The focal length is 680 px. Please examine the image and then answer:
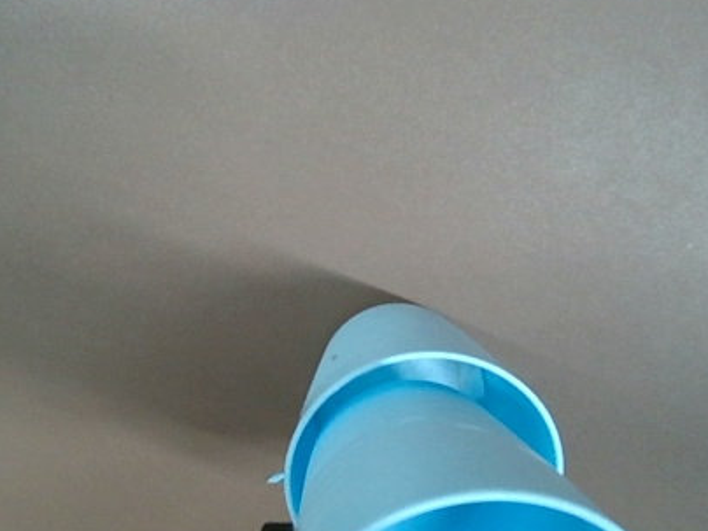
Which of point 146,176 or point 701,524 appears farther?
point 701,524

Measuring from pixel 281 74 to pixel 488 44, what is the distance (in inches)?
2.77

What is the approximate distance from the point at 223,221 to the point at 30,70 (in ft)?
0.266

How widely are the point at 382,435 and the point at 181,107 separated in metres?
0.142

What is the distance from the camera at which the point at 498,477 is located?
0.120m

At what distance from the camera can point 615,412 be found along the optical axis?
0.267m

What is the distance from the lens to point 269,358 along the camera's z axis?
0.258m

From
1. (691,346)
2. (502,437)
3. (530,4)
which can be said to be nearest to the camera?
(502,437)

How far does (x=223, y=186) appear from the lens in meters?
0.244

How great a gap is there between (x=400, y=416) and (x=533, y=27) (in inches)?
5.72

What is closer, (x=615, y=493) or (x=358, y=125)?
(x=358, y=125)

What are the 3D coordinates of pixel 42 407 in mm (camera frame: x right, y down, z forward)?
(-123, 56, 260)

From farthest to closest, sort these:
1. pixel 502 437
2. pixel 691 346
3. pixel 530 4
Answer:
pixel 691 346
pixel 530 4
pixel 502 437

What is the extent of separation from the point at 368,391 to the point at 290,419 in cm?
7.7

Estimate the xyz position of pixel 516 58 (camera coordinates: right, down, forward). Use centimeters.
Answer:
(5.5, -6.9, 23.8)

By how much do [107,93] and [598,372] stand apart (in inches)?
8.16

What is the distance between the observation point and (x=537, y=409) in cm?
18.2

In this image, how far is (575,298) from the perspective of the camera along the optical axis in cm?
25.7

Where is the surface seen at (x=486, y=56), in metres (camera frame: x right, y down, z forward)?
(0.044, -0.070, 0.237)

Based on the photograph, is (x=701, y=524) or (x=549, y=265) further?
(x=701, y=524)

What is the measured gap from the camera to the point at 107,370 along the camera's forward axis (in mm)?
258

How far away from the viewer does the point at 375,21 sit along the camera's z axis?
234 millimetres

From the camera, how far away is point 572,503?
11.2 cm
